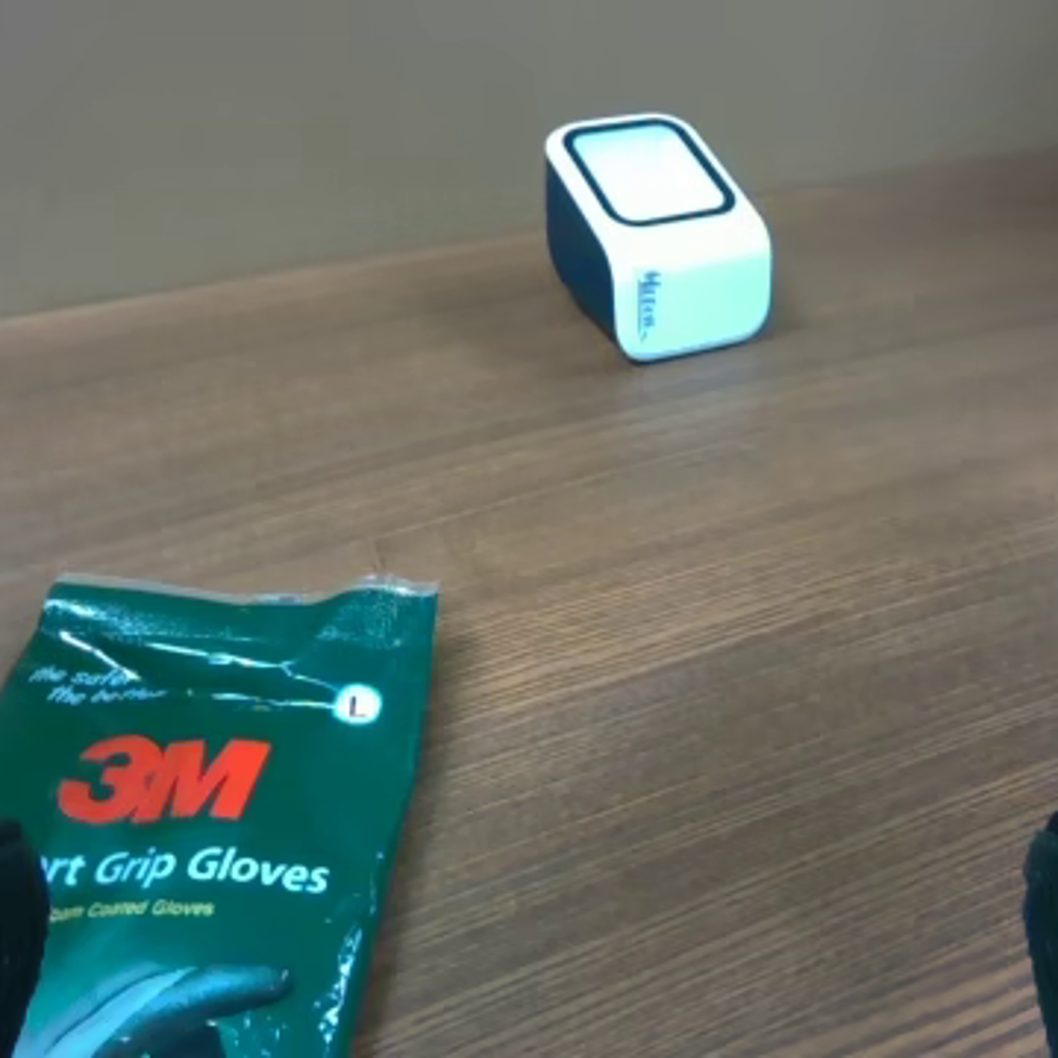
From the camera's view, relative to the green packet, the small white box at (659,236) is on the right.
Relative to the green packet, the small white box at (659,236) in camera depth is farther.
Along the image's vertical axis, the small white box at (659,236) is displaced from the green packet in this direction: up.
